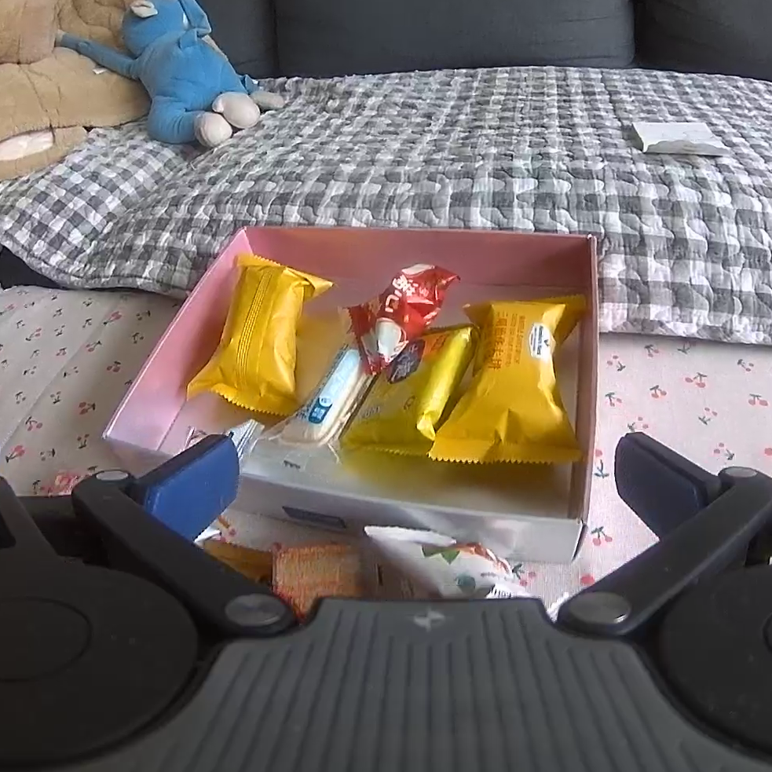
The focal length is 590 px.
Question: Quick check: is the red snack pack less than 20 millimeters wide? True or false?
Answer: False.

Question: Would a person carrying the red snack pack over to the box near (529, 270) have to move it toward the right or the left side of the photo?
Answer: Right.

